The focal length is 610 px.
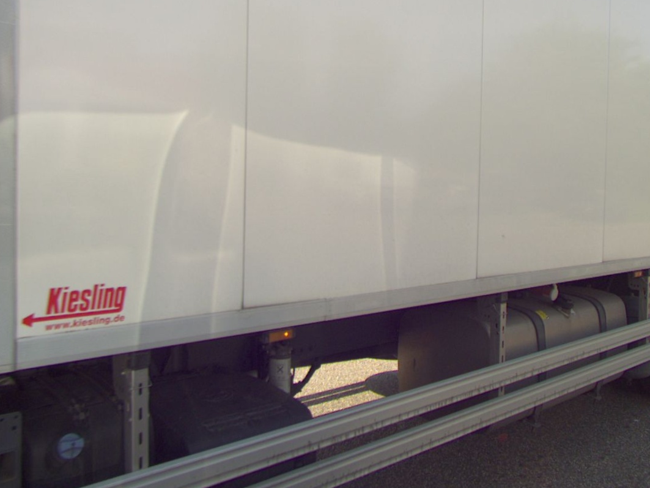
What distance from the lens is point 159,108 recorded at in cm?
166

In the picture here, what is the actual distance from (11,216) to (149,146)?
1.25 feet

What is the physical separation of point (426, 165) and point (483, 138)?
43 cm

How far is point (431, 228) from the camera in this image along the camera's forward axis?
252 centimetres

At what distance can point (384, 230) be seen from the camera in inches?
92.7

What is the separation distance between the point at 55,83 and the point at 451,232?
1710 millimetres

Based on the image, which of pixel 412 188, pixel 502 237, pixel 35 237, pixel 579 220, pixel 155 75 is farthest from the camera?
pixel 579 220

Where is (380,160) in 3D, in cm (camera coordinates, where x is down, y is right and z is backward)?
(-30, 20, -223)

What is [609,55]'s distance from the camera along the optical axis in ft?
11.4

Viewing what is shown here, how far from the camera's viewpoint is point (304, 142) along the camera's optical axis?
204cm

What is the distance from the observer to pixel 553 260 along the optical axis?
3.18m

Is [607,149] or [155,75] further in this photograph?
[607,149]

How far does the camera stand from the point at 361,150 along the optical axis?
2.13m

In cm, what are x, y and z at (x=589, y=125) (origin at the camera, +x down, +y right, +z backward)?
(-64, 148, -336)

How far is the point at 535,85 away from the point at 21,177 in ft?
7.99

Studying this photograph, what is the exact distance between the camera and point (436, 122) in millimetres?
2562

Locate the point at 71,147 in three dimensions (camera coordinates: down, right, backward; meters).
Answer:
(-0.23, -0.62, -1.48)

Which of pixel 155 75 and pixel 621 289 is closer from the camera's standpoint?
pixel 155 75

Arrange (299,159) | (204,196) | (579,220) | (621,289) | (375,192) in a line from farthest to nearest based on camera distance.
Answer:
1. (621,289)
2. (579,220)
3. (375,192)
4. (299,159)
5. (204,196)

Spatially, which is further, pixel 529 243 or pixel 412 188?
pixel 529 243

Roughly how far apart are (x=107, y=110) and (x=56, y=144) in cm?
20

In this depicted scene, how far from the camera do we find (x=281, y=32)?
6.13ft

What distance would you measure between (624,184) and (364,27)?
2.37 metres
